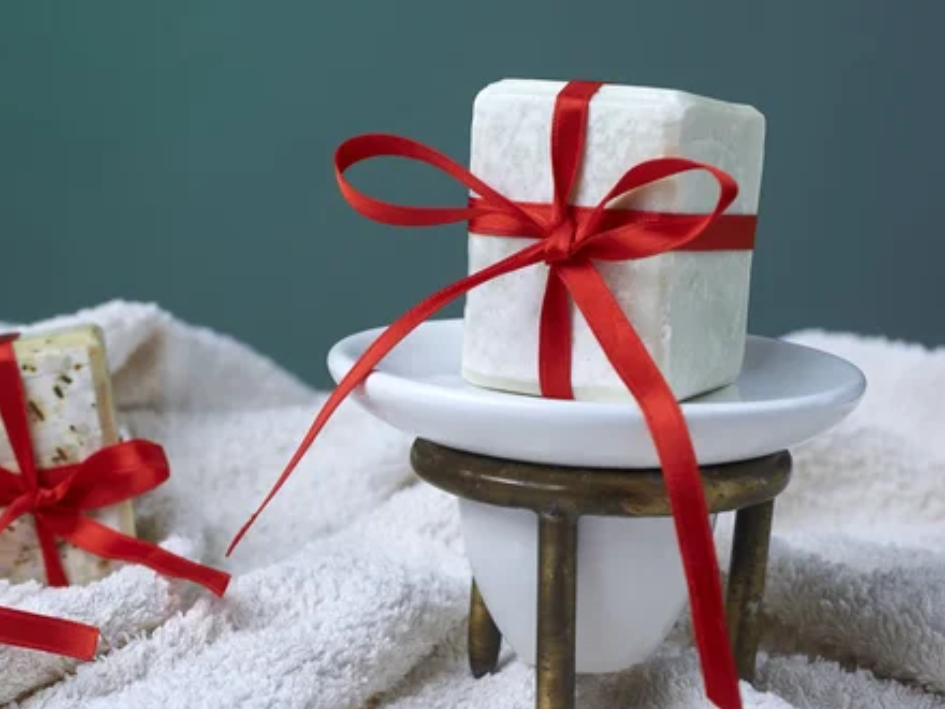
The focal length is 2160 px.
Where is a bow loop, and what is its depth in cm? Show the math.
Location: (647, 224)
Edge pixels: (580, 248), (733, 179)
Size in pixels = sqrt((733 - 580)**2 + (248 - 179)**2) = 168 px
Actual size ~ 3.5 cm
Depth = focal length * actual size / size in pixels = 2160 * 3.5 / 168 = 45.0 cm
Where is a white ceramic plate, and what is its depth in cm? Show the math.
Location: (593, 428)
Edge pixels: (353, 398), (847, 411)
Size in pixels = sqrt((847 - 353)**2 + (411 - 398)**2) = 494 px
Actual size ~ 10.4 cm
Depth = focal length * actual size / size in pixels = 2160 * 10.4 / 494 = 45.5 cm
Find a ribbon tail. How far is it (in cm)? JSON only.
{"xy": [673, 471], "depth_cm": 43.2}
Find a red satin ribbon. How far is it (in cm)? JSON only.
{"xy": [598, 310], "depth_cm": 45.2}
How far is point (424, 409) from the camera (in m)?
0.457
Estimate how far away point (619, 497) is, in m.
0.457
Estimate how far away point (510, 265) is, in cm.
46.3
